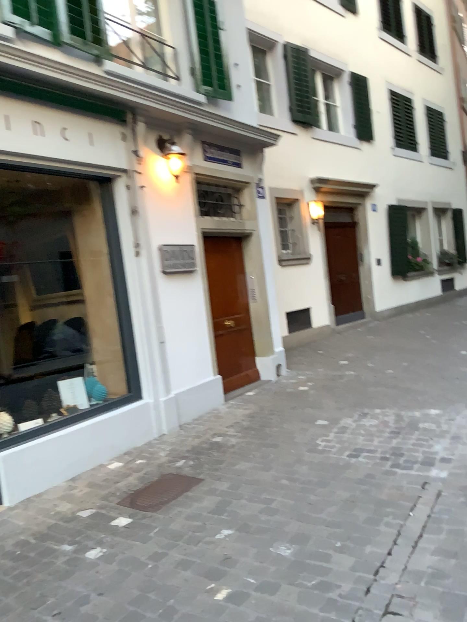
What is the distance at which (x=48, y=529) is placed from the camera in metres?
3.10

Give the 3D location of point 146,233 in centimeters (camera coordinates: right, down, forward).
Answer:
(-80, -66, 479)

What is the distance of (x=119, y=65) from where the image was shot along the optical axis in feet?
14.4

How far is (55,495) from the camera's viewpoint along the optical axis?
3.60m

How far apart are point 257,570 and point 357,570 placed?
1.51 feet

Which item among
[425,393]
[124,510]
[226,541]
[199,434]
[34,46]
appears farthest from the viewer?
[425,393]

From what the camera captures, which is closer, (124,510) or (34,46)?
(124,510)

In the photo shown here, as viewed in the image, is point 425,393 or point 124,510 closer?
point 124,510

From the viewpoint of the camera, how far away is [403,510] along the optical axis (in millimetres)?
2859

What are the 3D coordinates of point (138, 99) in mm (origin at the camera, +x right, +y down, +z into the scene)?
(-800, -1748, 4414)

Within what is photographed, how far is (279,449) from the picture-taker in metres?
3.98

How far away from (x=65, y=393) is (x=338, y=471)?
8.39ft

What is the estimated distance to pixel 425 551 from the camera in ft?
8.01

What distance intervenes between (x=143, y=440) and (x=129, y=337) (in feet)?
3.00

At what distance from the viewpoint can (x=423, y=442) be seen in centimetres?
382

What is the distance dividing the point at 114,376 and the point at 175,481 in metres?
1.52

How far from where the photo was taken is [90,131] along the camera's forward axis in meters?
4.28

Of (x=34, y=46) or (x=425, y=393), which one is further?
(x=425, y=393)

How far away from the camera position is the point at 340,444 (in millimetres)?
3939

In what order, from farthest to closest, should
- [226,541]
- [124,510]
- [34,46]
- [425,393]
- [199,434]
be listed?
[425,393]
[199,434]
[34,46]
[124,510]
[226,541]

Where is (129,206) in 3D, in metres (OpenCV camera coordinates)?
(-0.93, -0.88, 4.66)

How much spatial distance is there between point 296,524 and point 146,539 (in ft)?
2.74

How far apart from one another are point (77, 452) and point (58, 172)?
2.29m
